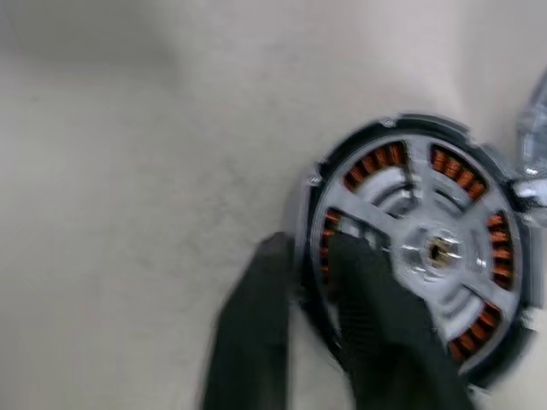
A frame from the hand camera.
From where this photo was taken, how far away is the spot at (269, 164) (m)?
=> 0.123 m
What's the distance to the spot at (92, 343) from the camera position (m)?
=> 0.100 m
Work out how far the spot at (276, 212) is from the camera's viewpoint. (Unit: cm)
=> 12.1 cm
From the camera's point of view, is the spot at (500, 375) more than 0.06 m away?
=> Yes
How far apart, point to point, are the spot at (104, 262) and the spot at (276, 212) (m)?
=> 0.059 m
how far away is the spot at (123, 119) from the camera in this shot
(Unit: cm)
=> 11.2 cm
